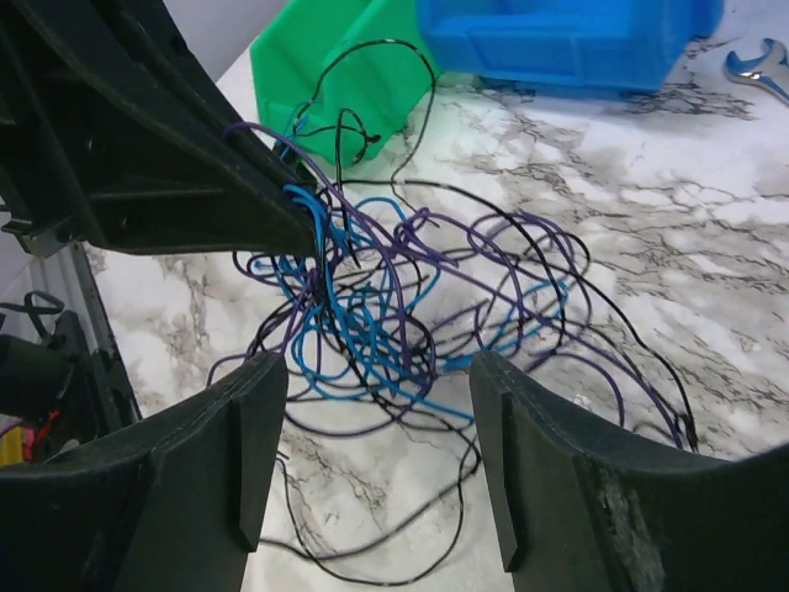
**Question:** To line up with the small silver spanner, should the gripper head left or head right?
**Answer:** Right.

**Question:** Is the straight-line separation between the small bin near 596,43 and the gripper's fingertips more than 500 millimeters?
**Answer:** No.

